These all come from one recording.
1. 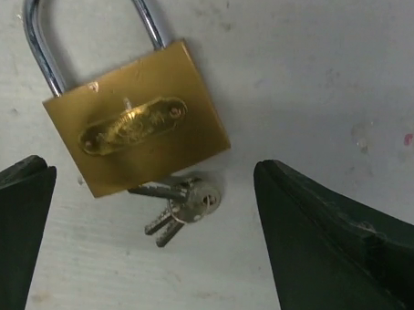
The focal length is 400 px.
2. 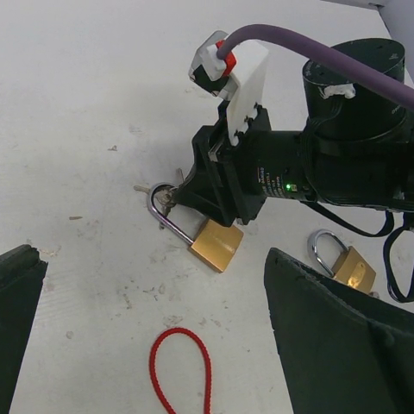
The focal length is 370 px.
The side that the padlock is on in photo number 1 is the left.
